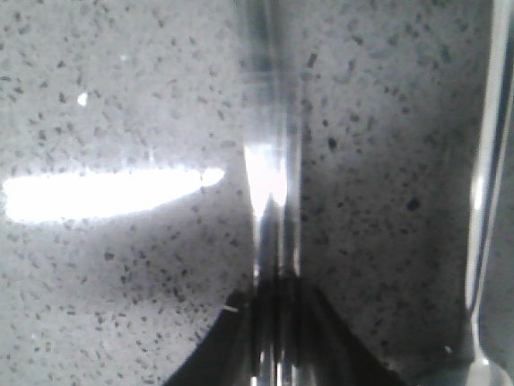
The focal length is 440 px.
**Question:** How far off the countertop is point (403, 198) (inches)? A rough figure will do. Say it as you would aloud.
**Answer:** zero inches

